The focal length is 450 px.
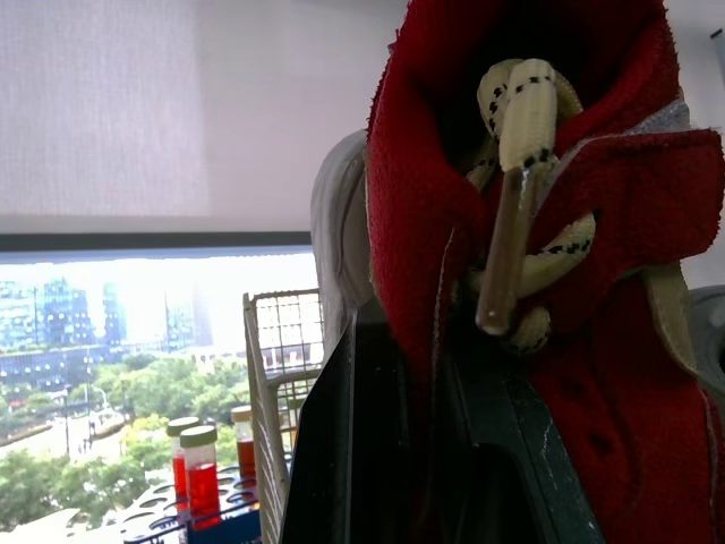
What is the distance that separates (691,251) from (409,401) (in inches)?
2.27

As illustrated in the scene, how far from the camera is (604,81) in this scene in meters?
0.08

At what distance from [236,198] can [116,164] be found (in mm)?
225

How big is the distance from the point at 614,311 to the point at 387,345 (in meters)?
0.04

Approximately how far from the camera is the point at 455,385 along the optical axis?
0.216 feet

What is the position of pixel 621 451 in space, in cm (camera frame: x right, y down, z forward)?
(4.5, 3.2, 7.9)

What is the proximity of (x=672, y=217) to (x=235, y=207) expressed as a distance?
2.956 feet

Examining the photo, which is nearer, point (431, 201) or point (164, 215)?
point (431, 201)

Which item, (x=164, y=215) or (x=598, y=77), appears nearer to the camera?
(x=598, y=77)

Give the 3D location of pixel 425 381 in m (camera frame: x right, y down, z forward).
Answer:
(0.009, 0.017, 0.070)

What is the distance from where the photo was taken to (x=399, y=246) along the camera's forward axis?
6.8 cm

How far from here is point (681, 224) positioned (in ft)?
0.25

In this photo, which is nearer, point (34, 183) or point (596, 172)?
point (596, 172)

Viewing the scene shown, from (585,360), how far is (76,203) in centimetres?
93.2

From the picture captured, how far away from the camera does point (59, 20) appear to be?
2.655ft

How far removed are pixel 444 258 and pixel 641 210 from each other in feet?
0.12

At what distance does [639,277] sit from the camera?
0.264 feet

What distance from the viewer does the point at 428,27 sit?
7.3 cm

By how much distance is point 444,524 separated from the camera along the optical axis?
0.07 m

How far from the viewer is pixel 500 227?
0.215 ft

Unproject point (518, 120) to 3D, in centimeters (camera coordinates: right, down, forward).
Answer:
(2.3, -2.3, 6.9)
